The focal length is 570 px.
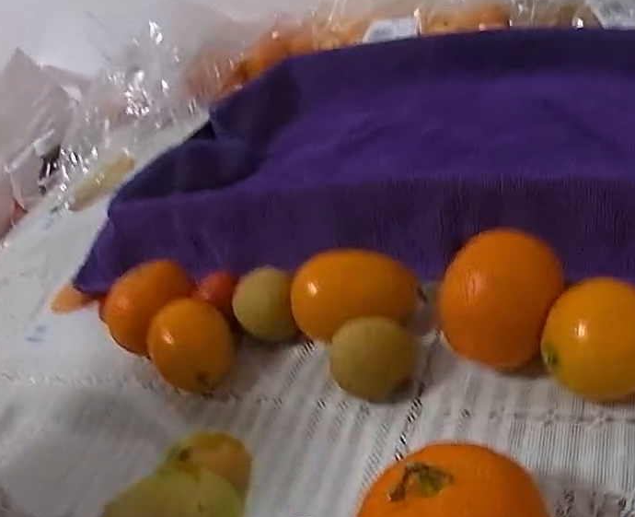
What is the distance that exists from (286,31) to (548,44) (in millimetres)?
268

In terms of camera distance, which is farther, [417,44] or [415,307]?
[417,44]

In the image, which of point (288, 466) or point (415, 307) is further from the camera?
point (415, 307)

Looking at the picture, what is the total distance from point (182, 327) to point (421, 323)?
83 mm

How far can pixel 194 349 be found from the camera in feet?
0.624

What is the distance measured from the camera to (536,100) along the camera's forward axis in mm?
304

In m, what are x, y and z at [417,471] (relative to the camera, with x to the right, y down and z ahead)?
(0.019, 0.041, 0.104)

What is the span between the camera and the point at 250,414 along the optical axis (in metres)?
0.183

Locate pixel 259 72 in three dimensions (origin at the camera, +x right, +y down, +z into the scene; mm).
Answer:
(-59, -169, 497)

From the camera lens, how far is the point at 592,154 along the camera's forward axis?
23.8cm

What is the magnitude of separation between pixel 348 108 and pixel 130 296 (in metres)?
0.211

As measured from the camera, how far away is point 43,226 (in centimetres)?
43.1

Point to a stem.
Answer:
(421, 479)

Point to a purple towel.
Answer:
[525, 158]

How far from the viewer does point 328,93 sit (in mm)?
393

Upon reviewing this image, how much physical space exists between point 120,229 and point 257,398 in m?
0.134

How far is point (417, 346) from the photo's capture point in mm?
182

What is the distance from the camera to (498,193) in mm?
181

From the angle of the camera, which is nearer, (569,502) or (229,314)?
(569,502)
